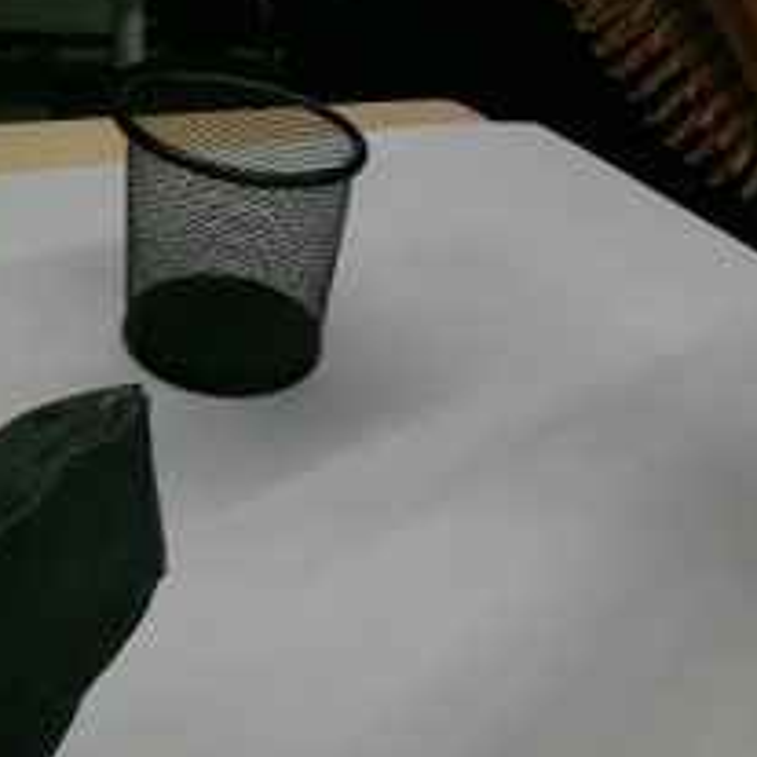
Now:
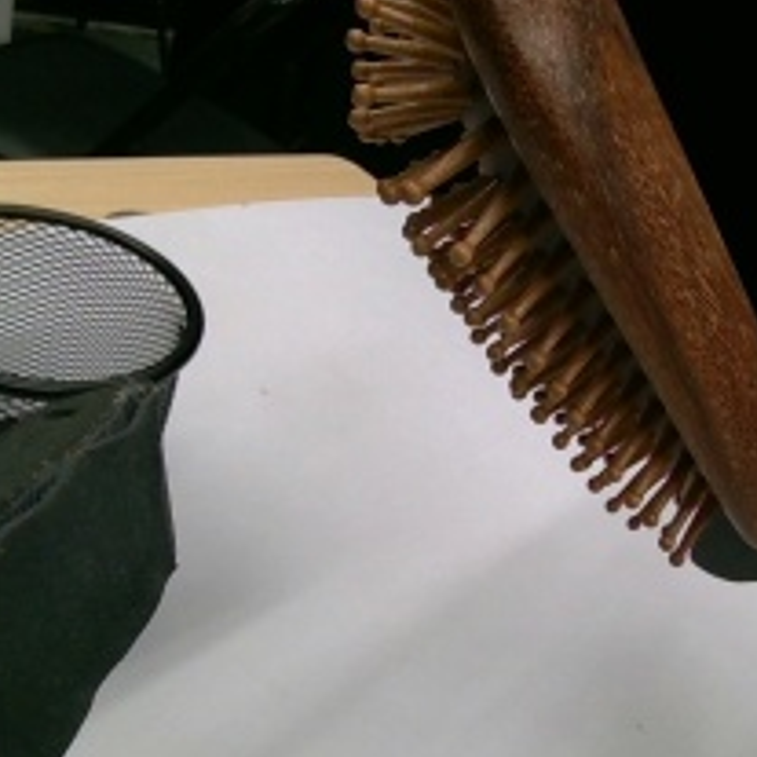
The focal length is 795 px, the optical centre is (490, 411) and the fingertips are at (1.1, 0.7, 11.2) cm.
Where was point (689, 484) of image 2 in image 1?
[754, 123]
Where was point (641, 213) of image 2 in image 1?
out of view
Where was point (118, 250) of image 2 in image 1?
[297, 106]
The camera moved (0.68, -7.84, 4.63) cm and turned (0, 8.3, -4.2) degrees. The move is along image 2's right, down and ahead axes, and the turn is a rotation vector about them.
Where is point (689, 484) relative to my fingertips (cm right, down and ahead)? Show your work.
Match in image 1: (754, 123)
Lens distortion: small
Corrected for the turn = (754, 123) rotated by (0, -8.3, 4.2) degrees = (651, 149)
Shift in y = 149 - 484 = -335 px
Pixels from centre = 149 - 411 = -262 px
Depth = (focal length * move down - pixels from centre * move ahead) / shift = (795 * (-7.84) - (-262) * 4.63) / (-335) = (-6232.8 - (-1213.06)) / (-335) = -5019.74 / (-335) = 15.0 cm
Right of the camera = (x - centre x) * depth / focal length = (689 - 490) * 15.0 / 795 = 3.8 cm
Down from the camera = (y - centre y) * depth / focal length = (484 - 411) * 15.0 / 795 = 1.4 cm
From the fingertips = (right, down, depth) - fingertips = (3.8, 1.4, 15.0) - (1.1, 0.7, 11.2) = (2.7, 0.7, 3.8) cm
If I closed now, would that point be between the fingertips? no
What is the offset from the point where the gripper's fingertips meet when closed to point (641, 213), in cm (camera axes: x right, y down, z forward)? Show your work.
Match in image 1: out of view, so can't triangulate
Depth ~ 10.4 cm
Right of the camera = (x - centre x) * depth / focal length = (641 - 490) * 10.4 / 795 = 2.0 cm
Down from the camera = (y - centre y) * depth / focal length = (213 - 411) * 10.4 / 795 = -2.6 cm
From the fingertips = (right, down, depth) - fingertips = (2.0, -2.6, 10.4) - (1.1, 0.7, 11.2) = (0.9, -3.3, -0.8) cm
If I closed now, would that point be between the fingertips? no
